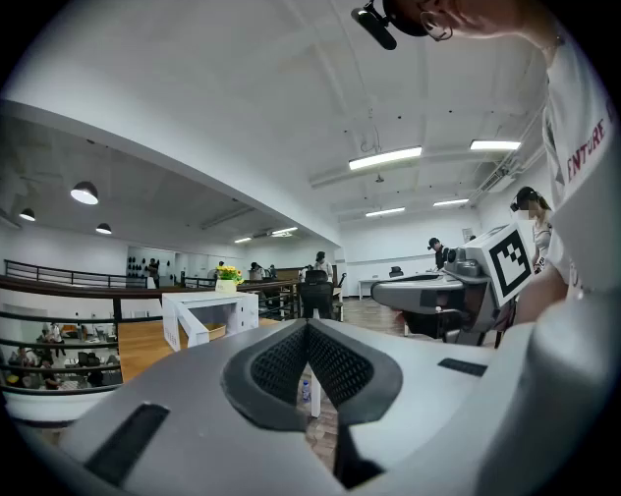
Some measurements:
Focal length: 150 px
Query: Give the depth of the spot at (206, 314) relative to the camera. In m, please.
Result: 0.69
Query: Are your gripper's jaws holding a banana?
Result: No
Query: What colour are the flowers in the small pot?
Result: Yellow
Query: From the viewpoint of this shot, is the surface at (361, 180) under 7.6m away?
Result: Yes
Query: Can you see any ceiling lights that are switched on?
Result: Yes, several ceiling lights are lit.
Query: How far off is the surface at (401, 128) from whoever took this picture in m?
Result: 2.10
